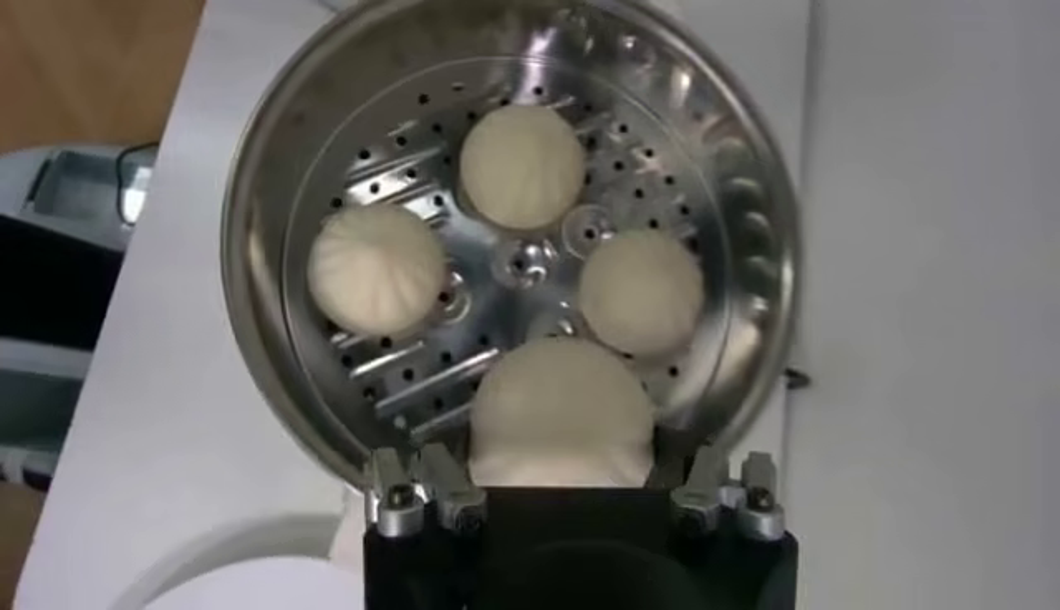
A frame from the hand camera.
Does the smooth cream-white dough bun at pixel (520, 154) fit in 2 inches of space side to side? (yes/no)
No.
